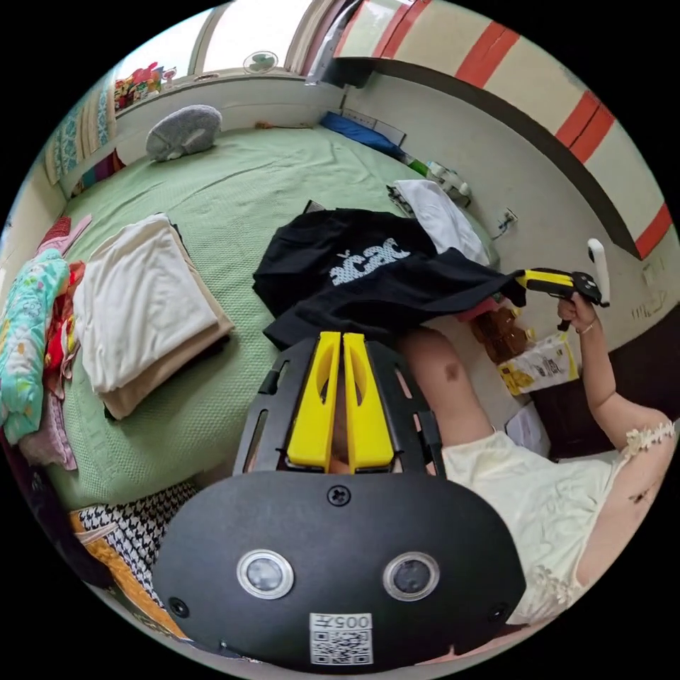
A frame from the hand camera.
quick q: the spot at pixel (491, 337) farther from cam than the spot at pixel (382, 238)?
yep
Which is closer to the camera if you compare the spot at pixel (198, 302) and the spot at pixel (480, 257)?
the spot at pixel (198, 302)
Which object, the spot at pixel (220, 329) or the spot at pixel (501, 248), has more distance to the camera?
the spot at pixel (501, 248)
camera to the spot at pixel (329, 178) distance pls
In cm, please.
63.4 cm
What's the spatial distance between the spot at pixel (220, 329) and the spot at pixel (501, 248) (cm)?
148.8 cm
